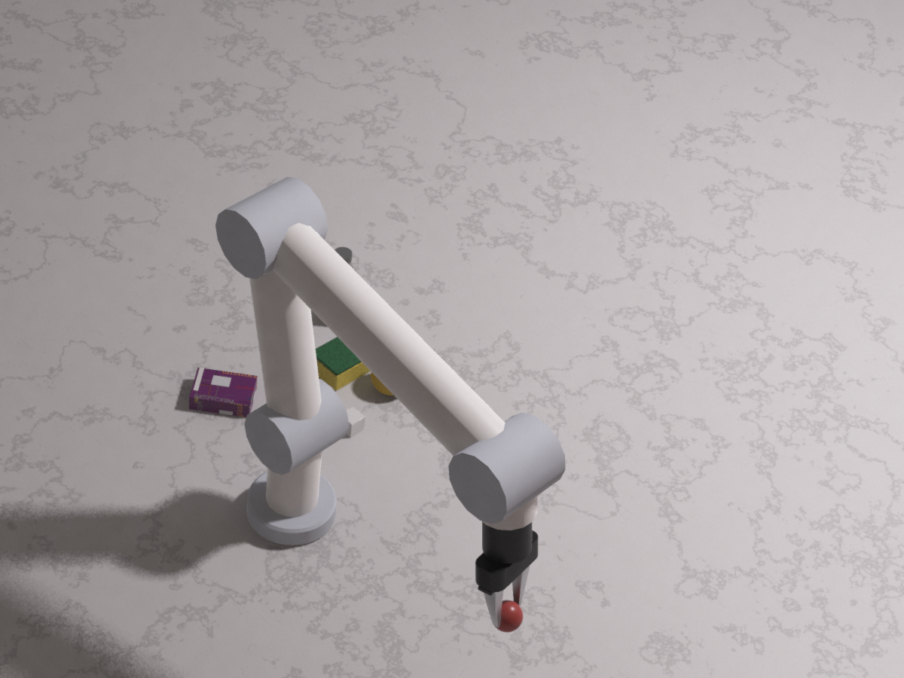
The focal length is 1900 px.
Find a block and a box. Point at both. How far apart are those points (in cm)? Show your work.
Block: pixel (355, 422), depth: about 294.6 cm
Box: pixel (223, 392), depth: about 296.8 cm
Difference across the image: about 21.2 cm
Depth difference = 296.8 - 294.6 = 2.2 cm
Distance = sqrt(difference across the image^2 + depth difference^2) = sqrt(21.2^2 + 2.2^2) = 21.3 cm
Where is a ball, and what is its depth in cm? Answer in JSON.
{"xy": [510, 616], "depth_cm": 251.7}
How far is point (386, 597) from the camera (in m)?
2.74
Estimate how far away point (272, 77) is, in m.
3.63
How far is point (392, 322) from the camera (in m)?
2.44
